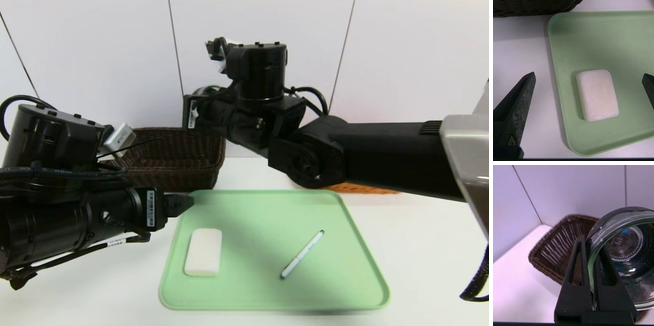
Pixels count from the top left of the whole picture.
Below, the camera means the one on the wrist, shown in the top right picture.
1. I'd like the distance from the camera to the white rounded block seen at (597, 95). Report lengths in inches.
~9.5 inches
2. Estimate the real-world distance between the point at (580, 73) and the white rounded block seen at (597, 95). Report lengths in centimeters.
~4.8 centimeters
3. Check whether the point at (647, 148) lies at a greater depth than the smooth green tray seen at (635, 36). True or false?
false
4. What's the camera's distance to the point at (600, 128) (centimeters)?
~25.6 centimeters
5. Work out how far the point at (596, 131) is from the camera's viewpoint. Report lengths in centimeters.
~25.3 centimeters
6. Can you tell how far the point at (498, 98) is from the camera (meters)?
~0.240 meters
